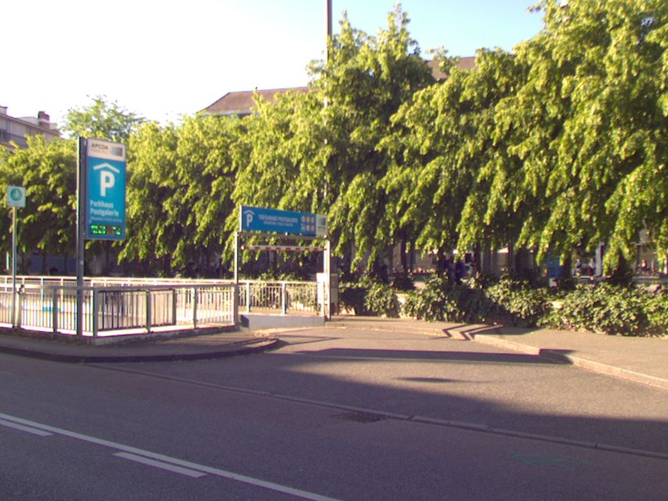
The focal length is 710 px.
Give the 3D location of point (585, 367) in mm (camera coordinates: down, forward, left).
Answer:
(1754, 11361, -3832)

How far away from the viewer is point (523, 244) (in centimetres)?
1639

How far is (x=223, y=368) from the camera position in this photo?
11.2 meters

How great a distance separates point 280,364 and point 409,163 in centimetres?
912

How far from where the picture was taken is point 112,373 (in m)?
10.7

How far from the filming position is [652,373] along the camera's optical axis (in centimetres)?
1022

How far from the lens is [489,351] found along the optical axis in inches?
517

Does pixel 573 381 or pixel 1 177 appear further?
pixel 1 177

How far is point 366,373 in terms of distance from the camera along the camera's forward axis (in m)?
10.7

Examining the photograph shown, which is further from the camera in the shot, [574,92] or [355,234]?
[355,234]

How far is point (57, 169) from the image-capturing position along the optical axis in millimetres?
32282

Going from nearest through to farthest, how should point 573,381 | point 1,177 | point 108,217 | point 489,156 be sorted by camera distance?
point 573,381 → point 108,217 → point 489,156 → point 1,177

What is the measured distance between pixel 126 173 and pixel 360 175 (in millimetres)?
6975

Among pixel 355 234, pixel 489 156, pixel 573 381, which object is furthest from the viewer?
pixel 355 234

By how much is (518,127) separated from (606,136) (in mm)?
2502

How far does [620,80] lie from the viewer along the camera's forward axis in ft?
46.8

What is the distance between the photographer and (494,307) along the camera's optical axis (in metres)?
17.2

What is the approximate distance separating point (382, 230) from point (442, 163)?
107 inches

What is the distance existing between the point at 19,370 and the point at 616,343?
10.6m

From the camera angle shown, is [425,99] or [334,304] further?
[334,304]

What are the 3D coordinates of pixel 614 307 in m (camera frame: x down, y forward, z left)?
(1.11, 14.95, -5.62)

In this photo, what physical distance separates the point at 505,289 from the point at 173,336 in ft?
26.4

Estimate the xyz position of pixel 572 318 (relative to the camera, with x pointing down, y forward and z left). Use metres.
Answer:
(1.42, 15.82, -5.08)
